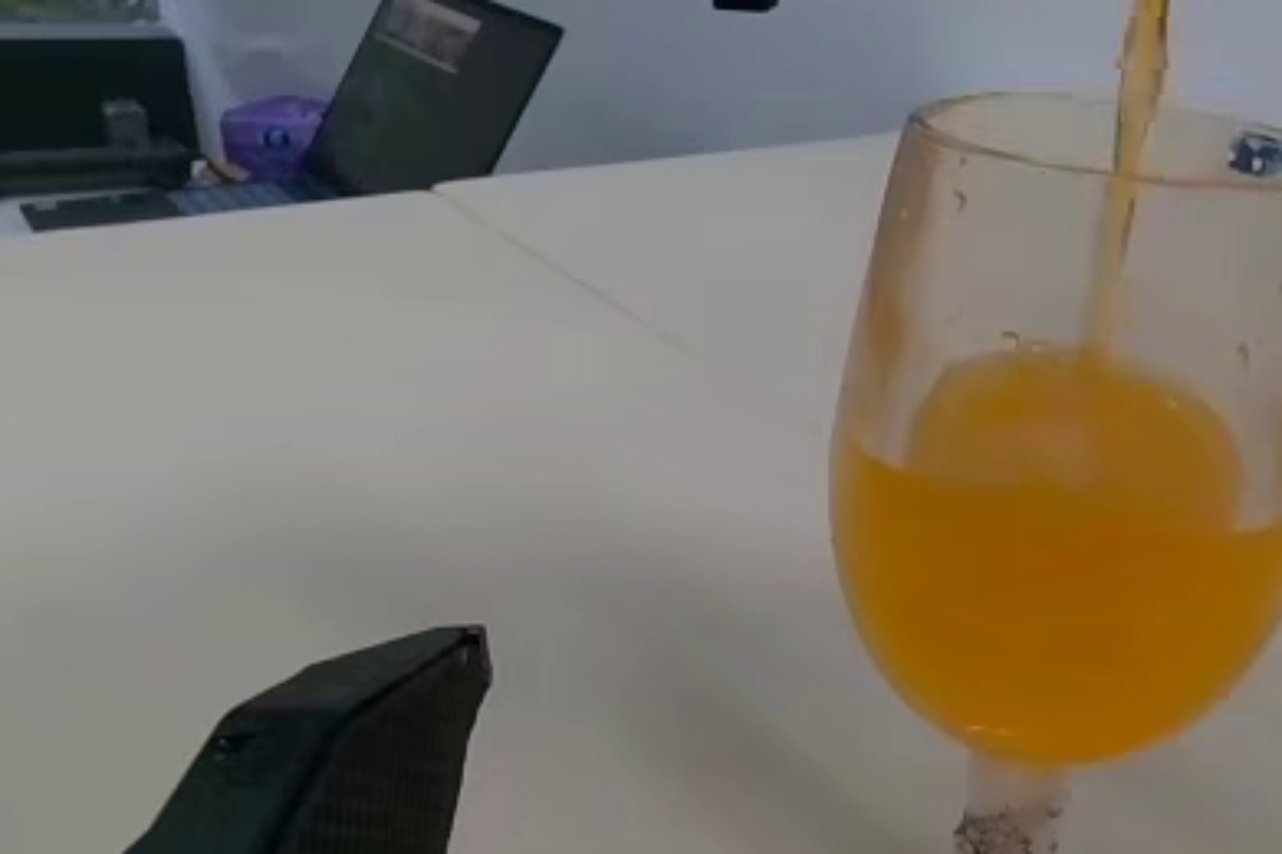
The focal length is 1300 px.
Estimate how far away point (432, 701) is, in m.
0.09
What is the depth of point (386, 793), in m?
0.08
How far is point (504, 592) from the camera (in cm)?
38.8
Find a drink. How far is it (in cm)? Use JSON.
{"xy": [1060, 589], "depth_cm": 16.8}
